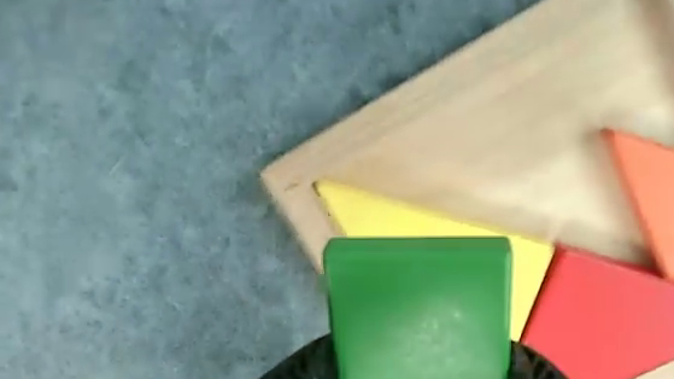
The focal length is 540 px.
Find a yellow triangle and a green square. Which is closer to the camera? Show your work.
Yellow triangle: at (375, 219), depth ≈ 14.9 cm
Green square: at (418, 318), depth ≈ 10.6 cm
Comparison: 10.6 < 14.9
Closer: green square
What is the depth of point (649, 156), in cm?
14.6
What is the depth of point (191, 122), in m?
0.149
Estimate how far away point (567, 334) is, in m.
0.162
